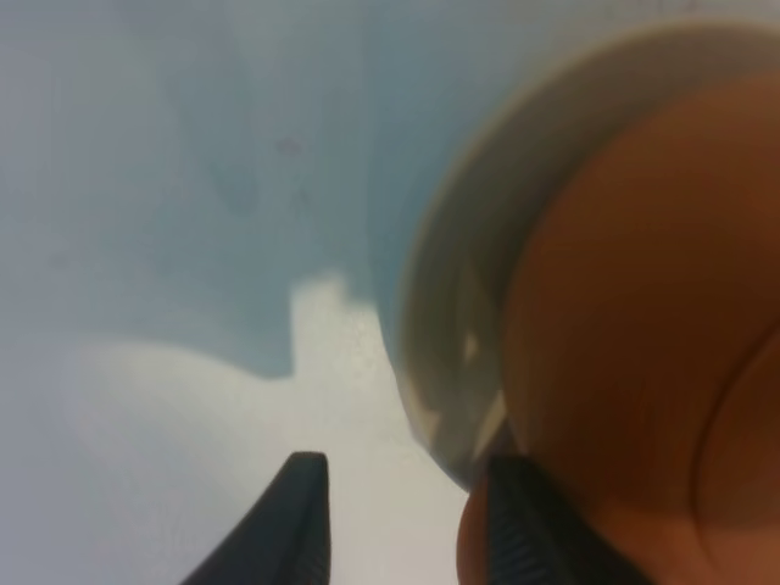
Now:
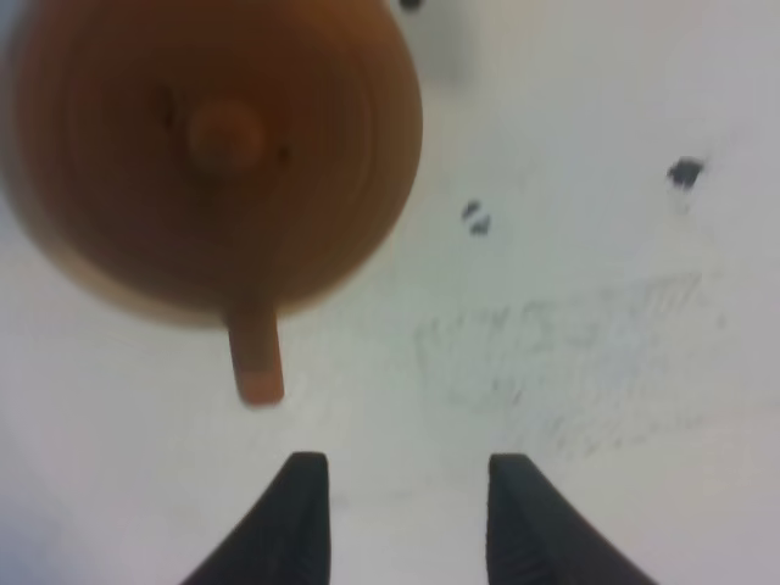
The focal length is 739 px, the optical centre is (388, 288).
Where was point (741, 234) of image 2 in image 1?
out of view
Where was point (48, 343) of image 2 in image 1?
[410, 522]
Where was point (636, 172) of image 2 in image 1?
out of view
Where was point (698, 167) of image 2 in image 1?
out of view
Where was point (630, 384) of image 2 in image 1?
out of view
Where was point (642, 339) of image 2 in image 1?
out of view
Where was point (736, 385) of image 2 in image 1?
out of view
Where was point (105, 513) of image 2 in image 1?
out of view
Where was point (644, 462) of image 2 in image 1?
out of view
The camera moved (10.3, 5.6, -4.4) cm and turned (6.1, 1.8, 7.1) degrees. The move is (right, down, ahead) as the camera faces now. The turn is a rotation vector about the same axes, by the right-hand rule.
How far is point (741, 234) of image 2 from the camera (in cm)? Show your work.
Same point in image 1: out of view, so can't triangulate
Depth by eye ≈ 24.8 cm
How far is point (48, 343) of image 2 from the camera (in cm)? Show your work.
Same point in image 1: (410, 522)
Lens distortion: small
Without the rotation = (410, 522) rotated by (-6.1, -1.8, -7.1) degrees = (422, 608)
Parallax in x = 422 - 48 = 374 px
Pixels from centre = 422 - 388 = 34 px
Depth = (focal length · move right - pixels from centre · move ahead) / parallax = (739 · 10.3 - 34 · (-4.4)) / 374 = (7611.7 - (-149.6)) / 374 = 7761.3 / 374 = 20.8 cm
